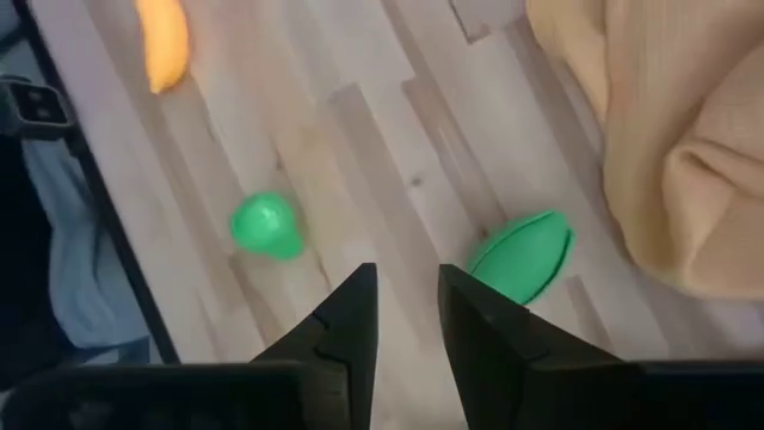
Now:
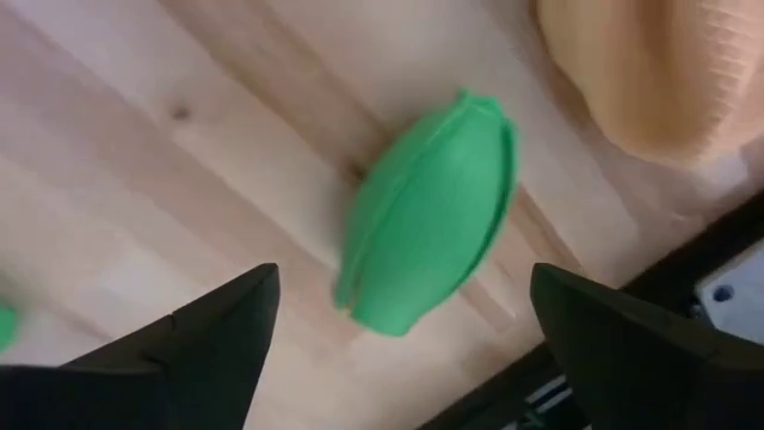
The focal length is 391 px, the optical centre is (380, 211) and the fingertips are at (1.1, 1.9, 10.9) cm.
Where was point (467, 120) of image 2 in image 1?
[546, 219]
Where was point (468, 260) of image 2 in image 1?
[527, 293]
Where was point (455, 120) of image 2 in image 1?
[540, 217]
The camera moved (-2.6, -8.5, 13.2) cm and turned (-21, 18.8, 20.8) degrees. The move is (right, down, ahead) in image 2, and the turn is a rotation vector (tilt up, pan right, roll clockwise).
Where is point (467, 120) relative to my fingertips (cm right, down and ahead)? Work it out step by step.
Same point in image 1: (546, 219)
Lens distortion: small
Corrected for the turn = (546, 219) rotated by (21, -18.8, -20.8) degrees = (383, 39)
Shift in x = 383 − 467 = -84 px
Pixels from centre = 383 − 380 = 3 px
Depth = (focal length × move right − pixels from centre × move ahead) / shift = (391 × (-2.6) − 3 × 13.2) / (-84) = (-1016.6 − 39.6) / (-84) = -1056.2 / (-84) = 12.6 cm
Right of the camera = (x − centre x) × depth / focal length = (467 − 380) × 12.6 / 391 = 2.8 cm
Down from the camera = (y − centre y) × depth / focal length = (120 − 211) × 12.6 / 391 = -2.9 cm
From the fingertips = (right, down, depth) − fingertips = (2.8, -2.9, 12.6) − (1.1, 1.9, 10.9) = (1.7, -4.8, 1.7) cm
Between the fingers? no
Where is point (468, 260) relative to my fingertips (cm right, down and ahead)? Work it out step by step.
Same point in image 1: (527, 293)
Lens distortion: small
Corrected for the turn = (527, 293) rotated by (21, -18.8, -20.8) degrees = (387, 117)
Shift in y = 117 − 260 = -143 px
Pixels from centre = 117 − 211 = -94 px
Depth = (focal length × move down − pixels from centre × move ahead) / shift = (391 × (-8.5) − (-94) × 13.2) / (-143) = (-3323.5 − (-1240.8)) / (-143) = -2082.7 / (-143) = 14.6 cm
Right of the camera = (x − centre x) × depth / focal length = (468 − 380) × 14.6 / 391 = 3.3 cm
Down from the camera = (y − centre y) × depth / focal length = (260 − 211) × 14.6 / 391 = 1.8 cm
From the fingertips = (right, down, depth) − fingertips = (3.3, 1.8, 14.6) − (1.1, 1.9, 10.9) = (2.2, -0.1, 3.7) cm
Between the fingers? no
